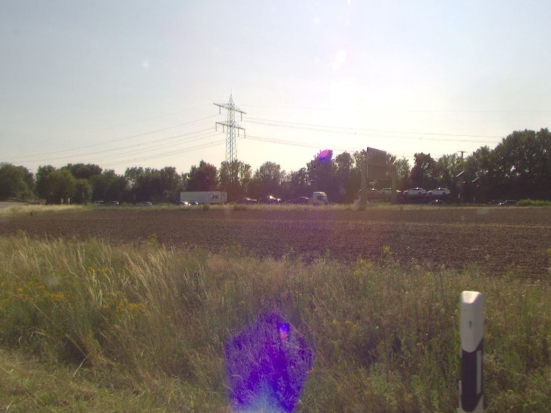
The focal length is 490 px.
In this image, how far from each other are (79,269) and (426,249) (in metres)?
8.06

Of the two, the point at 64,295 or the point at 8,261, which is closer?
the point at 64,295

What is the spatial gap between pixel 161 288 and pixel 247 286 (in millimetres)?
1328

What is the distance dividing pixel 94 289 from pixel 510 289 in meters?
5.42

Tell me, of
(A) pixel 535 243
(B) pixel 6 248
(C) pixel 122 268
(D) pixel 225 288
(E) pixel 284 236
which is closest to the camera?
(D) pixel 225 288

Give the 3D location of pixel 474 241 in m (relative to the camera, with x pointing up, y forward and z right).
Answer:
(-0.97, 13.88, 5.75)

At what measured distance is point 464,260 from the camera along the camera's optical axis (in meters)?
10.2

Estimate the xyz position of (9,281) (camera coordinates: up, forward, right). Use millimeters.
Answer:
(-1192, 8363, -4381)

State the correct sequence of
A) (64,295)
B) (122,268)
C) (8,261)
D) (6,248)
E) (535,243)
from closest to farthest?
(64,295) < (122,268) < (8,261) < (6,248) < (535,243)

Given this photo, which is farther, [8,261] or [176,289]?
[8,261]

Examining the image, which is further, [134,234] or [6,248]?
[134,234]

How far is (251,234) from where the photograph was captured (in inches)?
703

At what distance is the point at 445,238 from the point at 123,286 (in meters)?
10.5

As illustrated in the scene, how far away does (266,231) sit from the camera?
1906 centimetres

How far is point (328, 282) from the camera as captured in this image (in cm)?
636

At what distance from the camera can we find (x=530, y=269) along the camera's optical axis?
9116 mm

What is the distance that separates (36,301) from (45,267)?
244 cm

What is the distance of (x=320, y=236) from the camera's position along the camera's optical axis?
55.5ft

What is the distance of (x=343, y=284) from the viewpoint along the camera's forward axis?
6.43 meters

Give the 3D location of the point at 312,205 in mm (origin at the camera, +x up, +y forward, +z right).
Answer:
(132, 77835, 5905)

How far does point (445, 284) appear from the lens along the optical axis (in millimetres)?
5462

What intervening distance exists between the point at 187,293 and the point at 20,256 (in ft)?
13.9

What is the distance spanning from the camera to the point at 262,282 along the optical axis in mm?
6764
